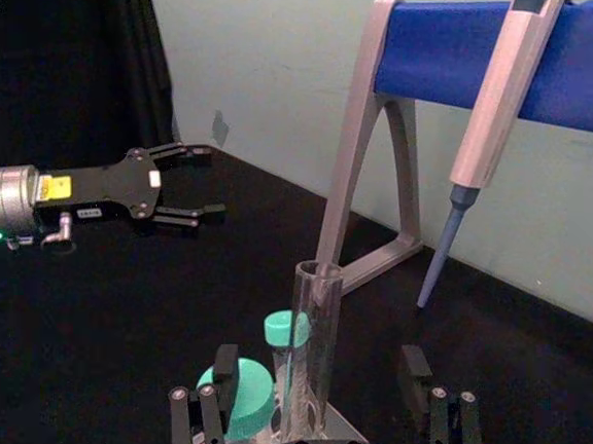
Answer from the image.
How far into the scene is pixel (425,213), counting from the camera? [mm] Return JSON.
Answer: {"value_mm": 491}
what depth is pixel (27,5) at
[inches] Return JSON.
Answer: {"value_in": 30.2}
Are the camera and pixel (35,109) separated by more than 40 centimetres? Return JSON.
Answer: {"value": true}
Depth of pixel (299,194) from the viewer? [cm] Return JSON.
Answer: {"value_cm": 64.4}
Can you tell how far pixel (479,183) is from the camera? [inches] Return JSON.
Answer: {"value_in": 10.0}
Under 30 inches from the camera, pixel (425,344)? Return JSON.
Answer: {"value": true}
